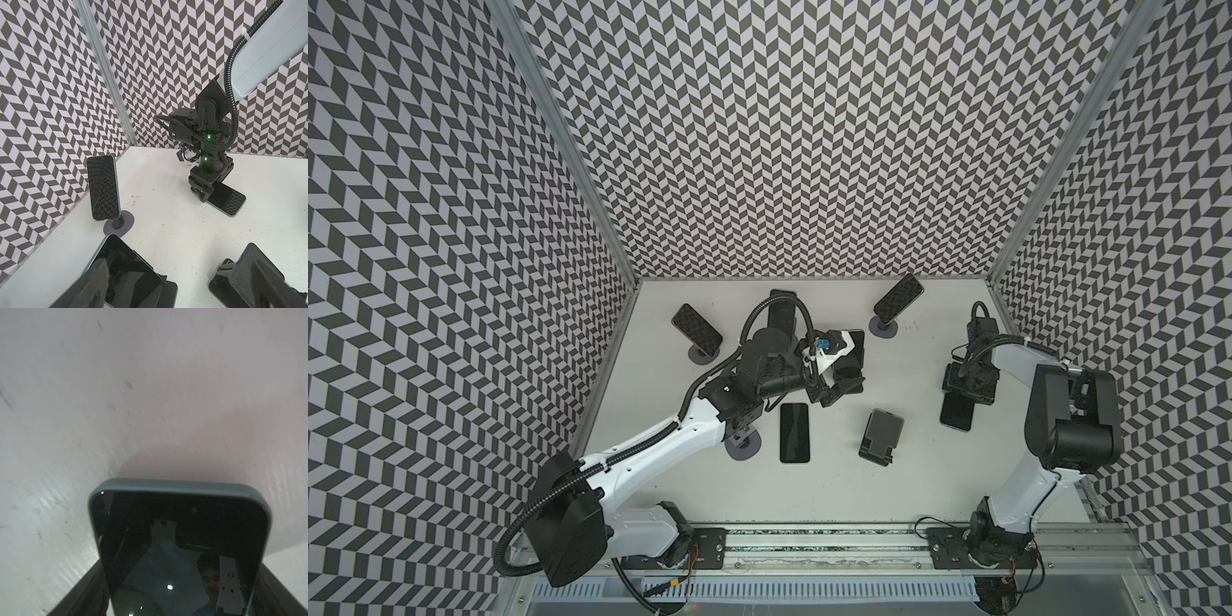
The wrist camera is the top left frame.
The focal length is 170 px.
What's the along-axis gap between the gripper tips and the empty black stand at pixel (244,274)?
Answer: Something like 9.2 centimeters.
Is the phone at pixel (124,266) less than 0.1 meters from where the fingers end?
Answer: no
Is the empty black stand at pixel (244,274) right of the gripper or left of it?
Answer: Right.
